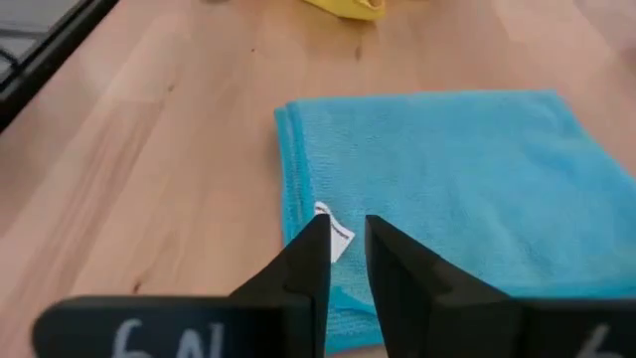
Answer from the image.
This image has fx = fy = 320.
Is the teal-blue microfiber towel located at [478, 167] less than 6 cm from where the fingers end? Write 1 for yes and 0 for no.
0
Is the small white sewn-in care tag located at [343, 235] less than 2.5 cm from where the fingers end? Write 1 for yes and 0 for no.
0
